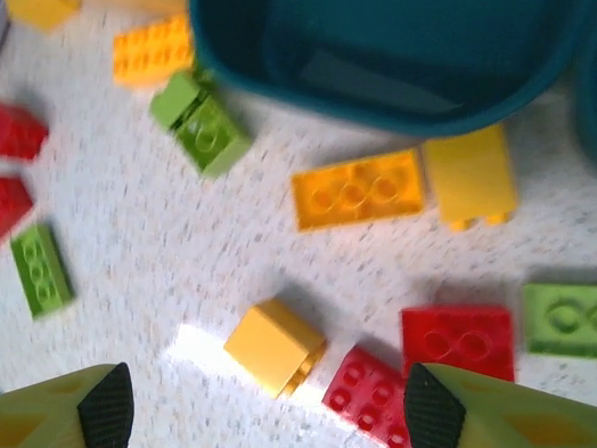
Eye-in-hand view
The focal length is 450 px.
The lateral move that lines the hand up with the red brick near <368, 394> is 2.0in right.
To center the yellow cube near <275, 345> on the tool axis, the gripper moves 0.2in right and 3.4in down.
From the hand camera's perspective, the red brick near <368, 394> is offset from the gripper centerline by 4.0in down.
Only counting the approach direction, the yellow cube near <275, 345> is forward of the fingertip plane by 4.2in.
